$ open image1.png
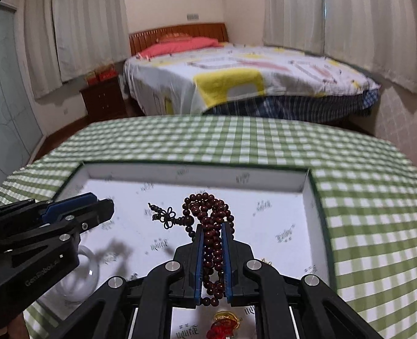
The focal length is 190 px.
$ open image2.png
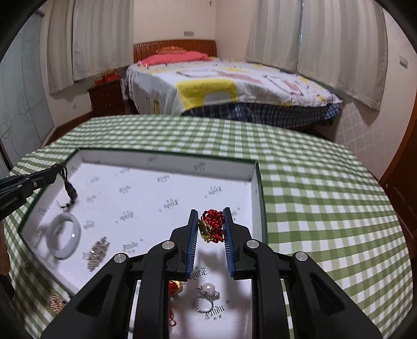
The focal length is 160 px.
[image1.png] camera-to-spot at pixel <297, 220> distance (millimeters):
177
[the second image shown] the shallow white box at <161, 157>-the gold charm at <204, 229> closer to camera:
gold charm
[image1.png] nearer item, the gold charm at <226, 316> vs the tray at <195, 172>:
gold charm
